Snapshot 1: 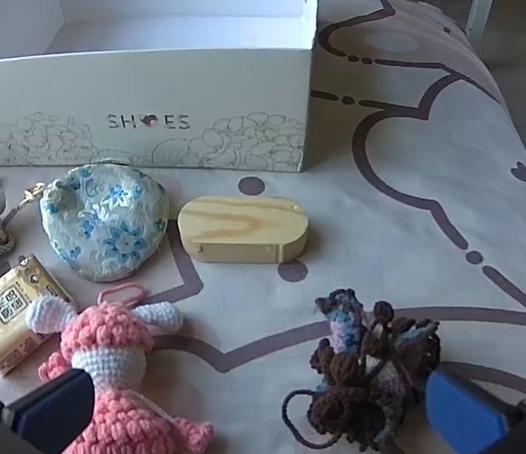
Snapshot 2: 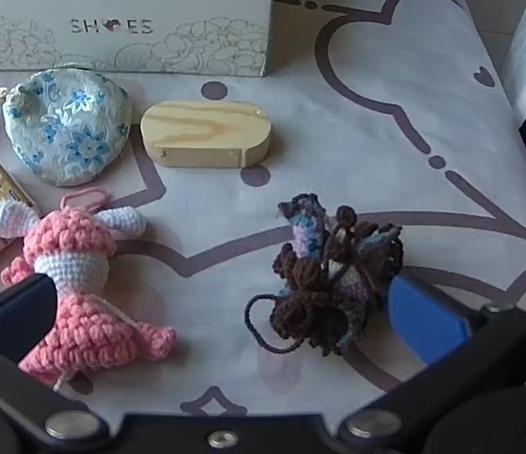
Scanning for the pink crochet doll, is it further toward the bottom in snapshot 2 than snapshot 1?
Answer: no
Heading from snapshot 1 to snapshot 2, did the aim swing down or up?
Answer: down
